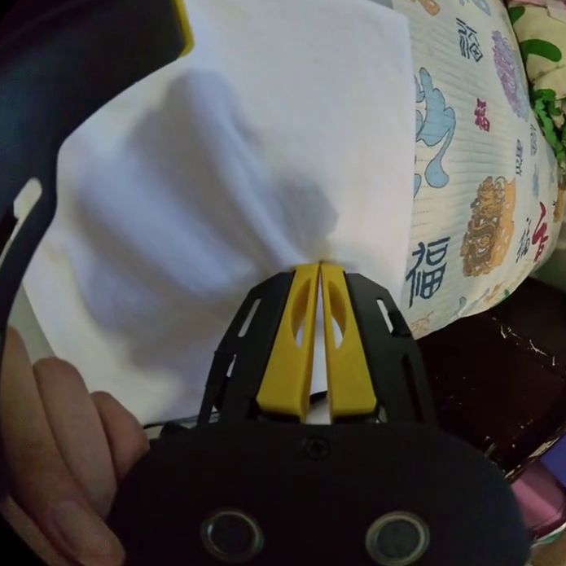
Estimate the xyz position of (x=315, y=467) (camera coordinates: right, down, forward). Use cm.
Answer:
(0.6, 4.1, 4.2)

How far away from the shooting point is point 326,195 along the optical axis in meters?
0.110

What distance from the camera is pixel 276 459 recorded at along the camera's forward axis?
0.146 ft

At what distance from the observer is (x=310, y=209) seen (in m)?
0.112

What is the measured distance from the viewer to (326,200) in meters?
0.112

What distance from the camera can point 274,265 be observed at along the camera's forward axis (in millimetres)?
120

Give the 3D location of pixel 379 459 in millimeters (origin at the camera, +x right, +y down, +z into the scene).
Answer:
(20, 41, 40)

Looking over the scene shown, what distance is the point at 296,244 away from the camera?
11.9 centimetres

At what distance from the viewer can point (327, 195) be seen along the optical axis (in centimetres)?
11.0

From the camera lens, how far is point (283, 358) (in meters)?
0.075

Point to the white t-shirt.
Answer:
(253, 144)
